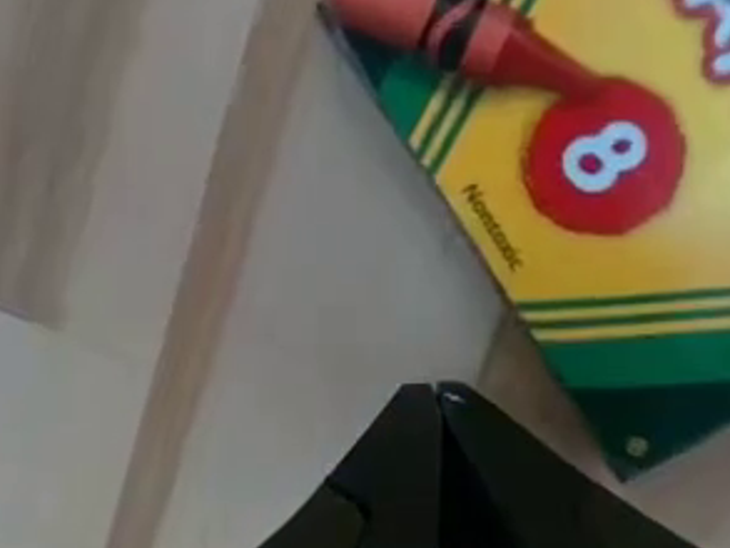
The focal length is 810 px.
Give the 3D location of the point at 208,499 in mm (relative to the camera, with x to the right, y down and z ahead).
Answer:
(-23, 33, 118)

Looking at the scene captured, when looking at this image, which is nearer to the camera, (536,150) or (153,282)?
(536,150)

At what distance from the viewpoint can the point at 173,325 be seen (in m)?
0.12

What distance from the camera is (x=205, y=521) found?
11.8cm

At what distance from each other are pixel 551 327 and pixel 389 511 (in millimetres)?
39

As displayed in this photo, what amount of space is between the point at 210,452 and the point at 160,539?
1.6cm

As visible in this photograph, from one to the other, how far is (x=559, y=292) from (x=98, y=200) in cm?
6.6

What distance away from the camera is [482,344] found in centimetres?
11.0

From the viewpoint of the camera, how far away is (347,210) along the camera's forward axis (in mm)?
111

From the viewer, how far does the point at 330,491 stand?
0.07m

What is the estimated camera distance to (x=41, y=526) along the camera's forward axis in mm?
122

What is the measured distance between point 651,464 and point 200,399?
0.203 feet

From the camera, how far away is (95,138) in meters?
0.12

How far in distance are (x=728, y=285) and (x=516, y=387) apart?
0.100 feet

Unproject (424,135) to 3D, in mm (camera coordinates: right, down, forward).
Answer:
(7, -17, 97)

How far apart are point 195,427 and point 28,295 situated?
0.03 m

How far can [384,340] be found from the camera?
0.11 m

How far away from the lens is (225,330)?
115mm

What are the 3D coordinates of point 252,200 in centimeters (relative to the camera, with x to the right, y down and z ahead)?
(-1.6, -1.0, 11.3)
